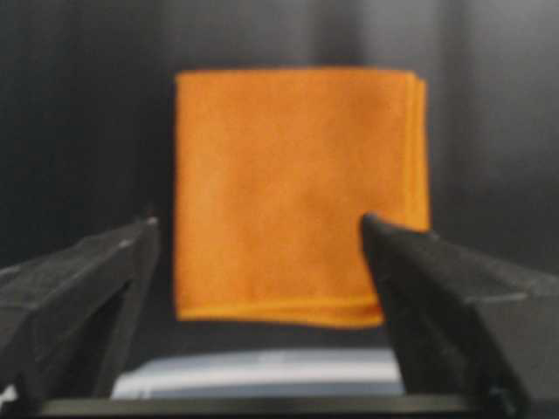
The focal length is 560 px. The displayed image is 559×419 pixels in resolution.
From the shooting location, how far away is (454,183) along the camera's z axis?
343 mm

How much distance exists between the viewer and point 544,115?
0.344 metres

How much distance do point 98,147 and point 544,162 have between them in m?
0.277

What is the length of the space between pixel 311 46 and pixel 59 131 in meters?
0.166

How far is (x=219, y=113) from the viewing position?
1.093ft

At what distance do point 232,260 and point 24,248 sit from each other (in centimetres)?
12.9

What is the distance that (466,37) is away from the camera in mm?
348

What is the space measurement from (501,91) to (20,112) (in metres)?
0.301

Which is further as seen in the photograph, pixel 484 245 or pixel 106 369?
pixel 484 245

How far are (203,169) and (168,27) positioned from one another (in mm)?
95

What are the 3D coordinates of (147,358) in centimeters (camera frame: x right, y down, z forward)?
(-7.5, 9.4, 34.2)

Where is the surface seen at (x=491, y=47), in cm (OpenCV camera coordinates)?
(13.9, -9.9, 34.7)

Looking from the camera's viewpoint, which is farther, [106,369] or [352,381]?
[352,381]

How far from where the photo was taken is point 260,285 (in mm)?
332

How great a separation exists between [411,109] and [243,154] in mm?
105

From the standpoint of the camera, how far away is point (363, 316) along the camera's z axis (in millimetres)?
329

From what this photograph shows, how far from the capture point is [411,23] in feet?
1.143

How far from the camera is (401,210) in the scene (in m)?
0.333

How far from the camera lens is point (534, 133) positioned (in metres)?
0.344

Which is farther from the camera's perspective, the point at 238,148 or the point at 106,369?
the point at 238,148

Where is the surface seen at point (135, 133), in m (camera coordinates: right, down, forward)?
(-0.083, -0.045, 0.345)
